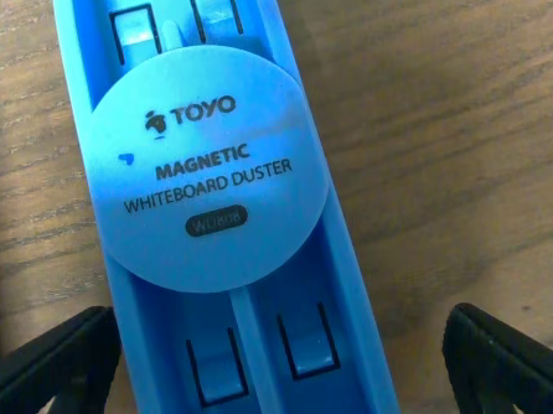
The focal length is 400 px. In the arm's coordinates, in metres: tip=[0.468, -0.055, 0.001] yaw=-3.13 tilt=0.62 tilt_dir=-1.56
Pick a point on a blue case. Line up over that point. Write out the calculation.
Blue case: at (242, 308)
Spot straight below the gripper: (278, 336)
Error right in the image ≈ -0.008 m
Error up in the image ≈ 0.008 m
Image right, in the arm's axes = (cos(yaw), sin(yaw)) = (cos(-3.13), sin(-3.13)) = (-1.000, -0.012)
Image up, in the arm's axes = (-sin(yaw), cos(yaw)) = (0.012, -1.000)
Move = error right × image right + error up × image up = -0.008 × (-1.000, -0.012) + 0.008 × (0.012, -1.000) = (0.008, -0.008) m
Target = tip + move = (0.468, -0.055) + (0.008, -0.008) = (0.476, -0.063) m
Length of the move = √(0.008² + (-0.008)²) = 0.011 m
Already lined up (within 0.02 m)? 0.011 < 0.02, so yes
